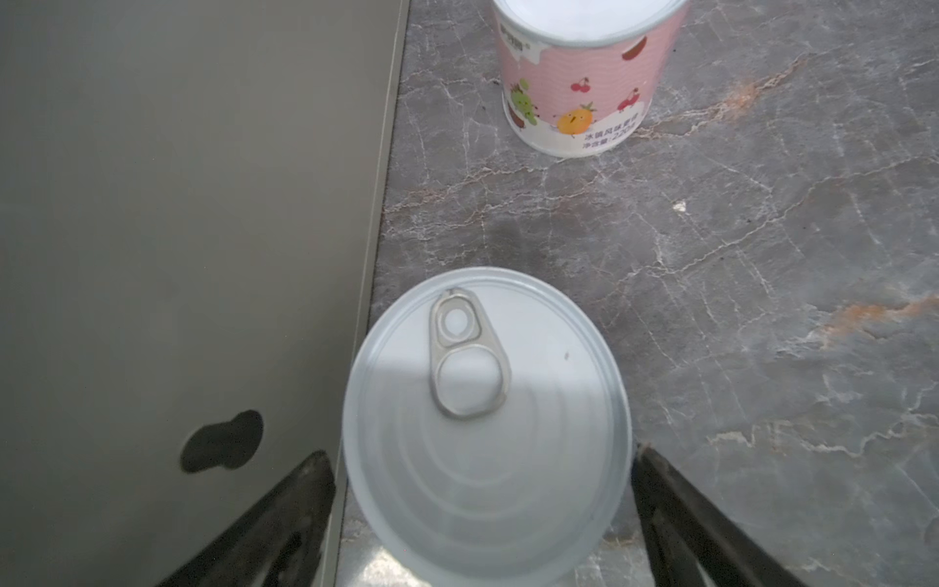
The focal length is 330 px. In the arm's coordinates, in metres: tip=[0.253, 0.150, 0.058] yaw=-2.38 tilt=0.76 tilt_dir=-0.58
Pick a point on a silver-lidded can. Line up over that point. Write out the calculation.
Silver-lidded can: at (482, 406)
Going straight down, the gripper lands at: (478, 471)
Offset right in the image: about 0.004 m
Offset up in the image: about 0.017 m
Image right, in the arm's axes = (cos(yaw), sin(yaw)) = (cos(-2.38), sin(-2.38)) = (-0.724, -0.690)
Image up, in the arm's axes = (-sin(yaw), cos(yaw)) = (0.690, -0.724)
Move = offset right * image right + offset up * image up = 0.004 * (-0.724, -0.690) + 0.017 * (0.690, -0.724) = (0.009, -0.015) m
Goal = tip + move = (0.253, 0.150) + (0.009, -0.015) = (0.262, 0.135) m
Distance to move = sqrt(0.009^2 + (-0.015)^2) = 0.017 m
Lined up to begin with (within 0.02 m)? 0.017 < 0.02, so yes
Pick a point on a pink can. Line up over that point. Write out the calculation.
Pink can: at (579, 86)
Going straight down, the gripper lands at: (478, 471)
Offset right in the image: about 0.038 m
Offset up in the image: about 0.120 m
Image right, in the arm's axes = (cos(yaw), sin(yaw)) = (cos(-2.38), sin(-2.38)) = (-0.724, -0.690)
Image up, in the arm's axes = (-sin(yaw), cos(yaw)) = (0.690, -0.724)
Move = offset right * image right + offset up * image up = 0.038 * (-0.724, -0.690) + 0.120 * (0.690, -0.724) = (0.055, -0.113) m
Goal = tip + move = (0.253, 0.150) + (0.055, -0.113) = (0.308, 0.037) m
Distance to move = sqrt(0.055^2 + (-0.113)^2) = 0.126 m
Lined up to begin with (within 0.02 m)? 0.126 >= 0.02, so no
